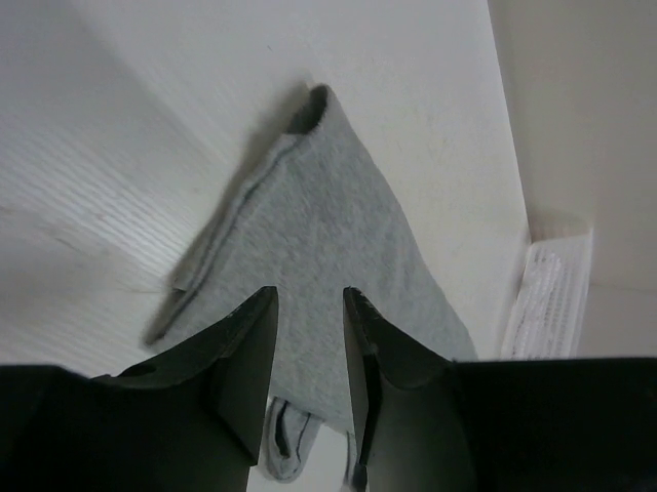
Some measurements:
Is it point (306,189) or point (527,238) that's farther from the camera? point (527,238)
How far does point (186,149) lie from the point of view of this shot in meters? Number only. 0.184
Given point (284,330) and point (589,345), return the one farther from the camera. point (589,345)
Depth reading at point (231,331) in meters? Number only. 0.099
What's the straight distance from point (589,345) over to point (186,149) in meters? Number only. 0.971
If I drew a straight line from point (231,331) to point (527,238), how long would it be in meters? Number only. 0.814
